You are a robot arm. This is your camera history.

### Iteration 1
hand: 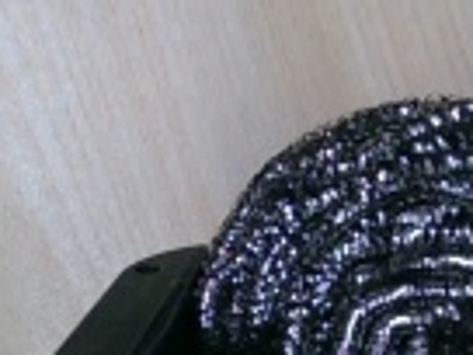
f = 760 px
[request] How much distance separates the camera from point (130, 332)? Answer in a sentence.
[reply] The z-distance from the camera to point (130, 332) is 72 mm.
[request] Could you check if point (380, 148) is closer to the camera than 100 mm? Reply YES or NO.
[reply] YES

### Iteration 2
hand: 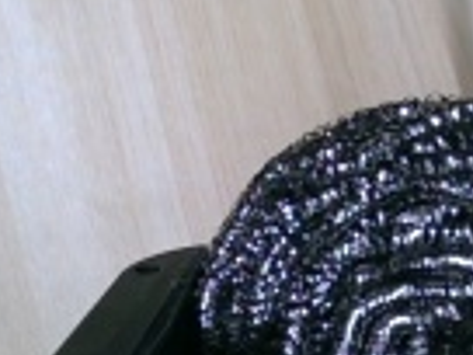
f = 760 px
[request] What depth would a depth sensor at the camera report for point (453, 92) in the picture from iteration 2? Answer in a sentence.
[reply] The camera is separated from point (453, 92) in the picture from iteration 2 by 178 mm.
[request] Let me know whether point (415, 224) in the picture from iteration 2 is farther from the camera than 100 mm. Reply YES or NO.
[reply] NO

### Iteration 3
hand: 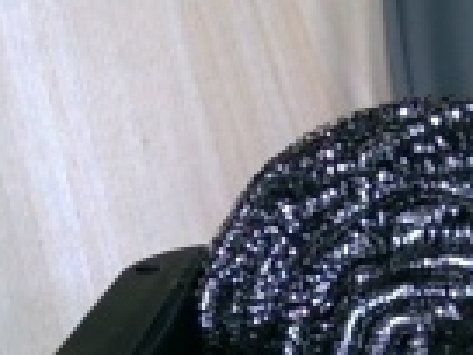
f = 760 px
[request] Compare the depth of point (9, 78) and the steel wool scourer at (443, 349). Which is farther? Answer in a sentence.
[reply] In terms of distance to the camera, between point (9, 78) and the steel wool scourer at (443, 349) the larger belongs to point (9, 78).
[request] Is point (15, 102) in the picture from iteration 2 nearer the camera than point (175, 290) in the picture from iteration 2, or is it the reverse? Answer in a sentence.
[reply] Of the two, point (15, 102) in the picture from iteration 2 and point (175, 290) in the picture from iteration 2, the one nearest the camera is point (175, 290) in the picture from iteration 2.
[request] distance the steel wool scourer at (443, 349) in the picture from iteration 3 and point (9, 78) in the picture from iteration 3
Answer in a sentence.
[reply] Measured in 3D, the distance from the steel wool scourer at (443, 349) in the picture from iteration 3 to point (9, 78) in the picture from iteration 3 is 177 mm.
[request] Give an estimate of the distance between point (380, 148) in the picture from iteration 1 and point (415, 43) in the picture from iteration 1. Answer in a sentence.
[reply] The straight-line distance between point (380, 148) in the picture from iteration 1 and point (415, 43) in the picture from iteration 1 is 75 mm.
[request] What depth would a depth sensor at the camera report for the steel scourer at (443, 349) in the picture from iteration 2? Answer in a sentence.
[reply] The scene depth at the steel scourer at (443, 349) in the picture from iteration 2 is 63 mm.
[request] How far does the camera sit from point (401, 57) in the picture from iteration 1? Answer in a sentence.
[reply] The picture puts point (401, 57) in the picture from iteration 1 at a depth of 138 mm.
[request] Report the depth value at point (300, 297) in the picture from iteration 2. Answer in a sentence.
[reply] The distance from the camera to point (300, 297) in the picture from iteration 2 is 68 mm.
